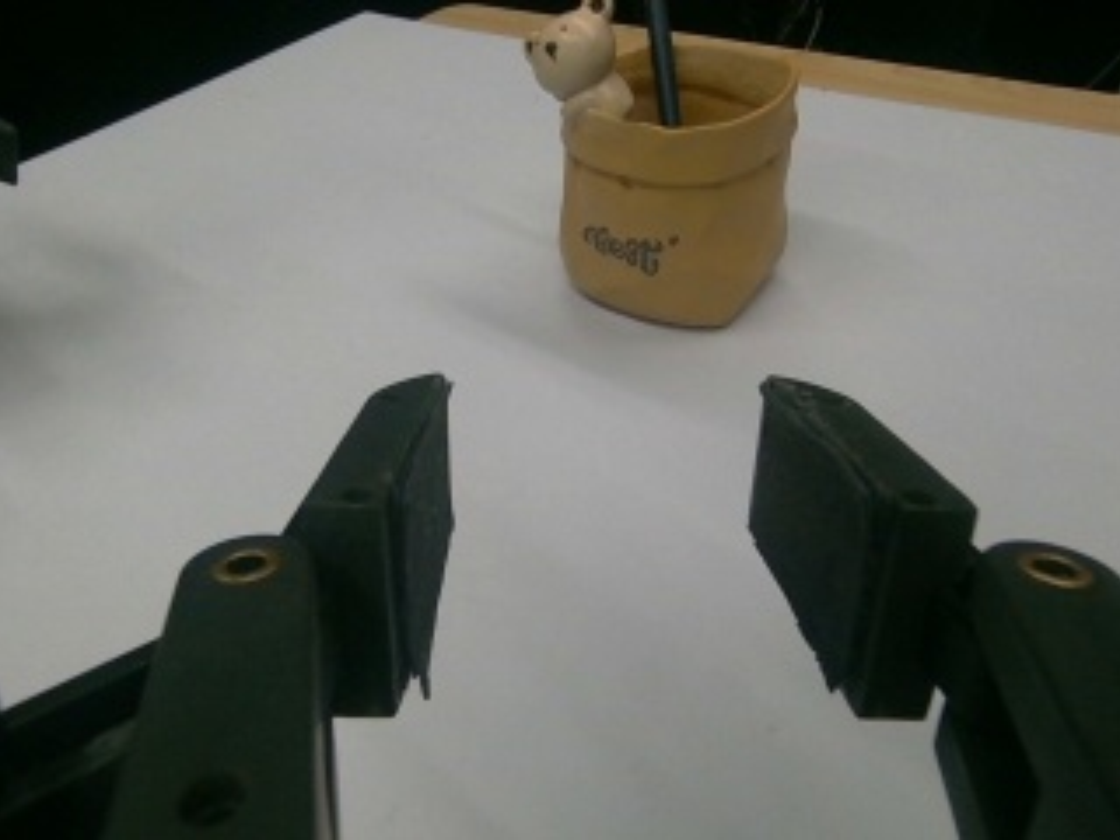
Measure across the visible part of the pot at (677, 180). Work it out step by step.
Physical size ≈ 7.4 cm
Edges: (566, 171), (786, 191)
Size in the image = sqrt((786 - 566)^2 + (191 - 171)^2) = 221 px
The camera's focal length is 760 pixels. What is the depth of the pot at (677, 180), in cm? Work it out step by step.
Distance = focal length * physical size / size in the image = 760 * 7.4 / 221 = 25.4 cm
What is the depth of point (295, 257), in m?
0.36
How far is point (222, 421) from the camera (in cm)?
28.0
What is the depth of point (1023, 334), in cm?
25.8
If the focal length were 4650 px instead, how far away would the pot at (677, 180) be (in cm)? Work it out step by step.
Distance = focal length * physical size / size in the image = 4650 * 7.4 / 221 = 155.7 cm
